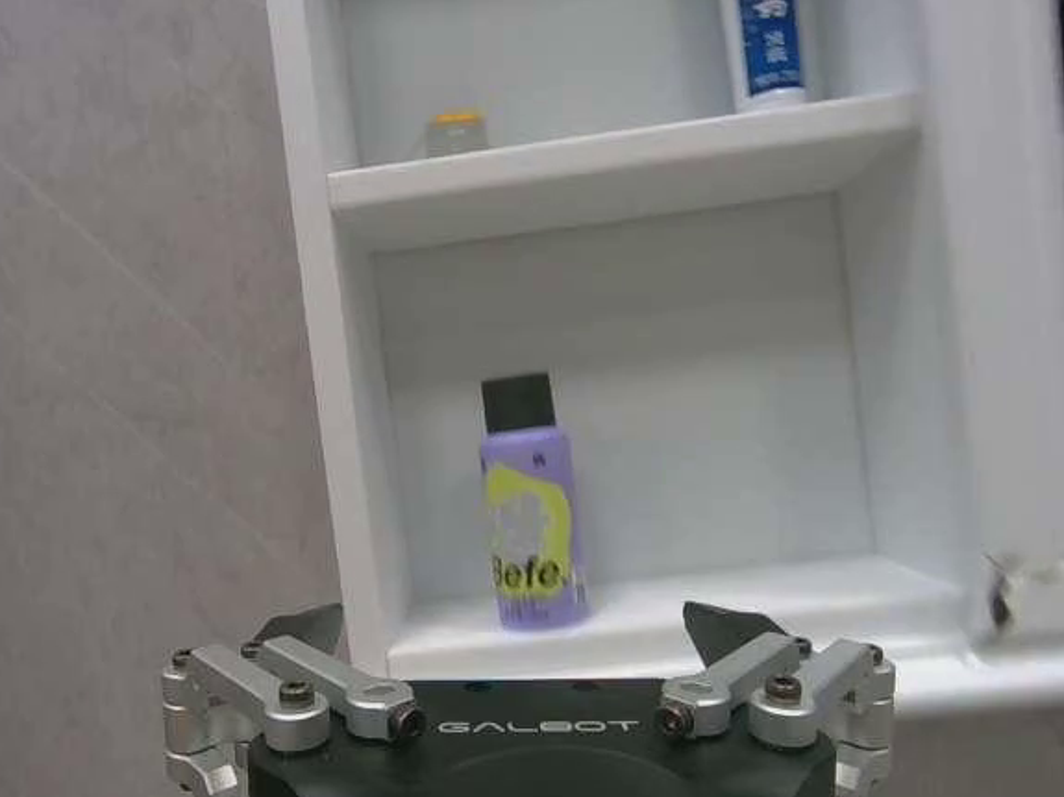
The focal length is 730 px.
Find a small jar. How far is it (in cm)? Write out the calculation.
Pixel: (457, 132)
Edges: (424, 136), (486, 128)
Size in the image = sqrt((486 - 424)^2 + (136 - 128)^2) = 63 px
Actual size: about 3.4 cm
Distance = focal length * actual size / size in the image = 730 * 3.4 / 63 = 39.4 cm
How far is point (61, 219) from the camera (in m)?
0.448
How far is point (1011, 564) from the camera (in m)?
0.298
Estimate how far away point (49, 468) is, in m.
0.455
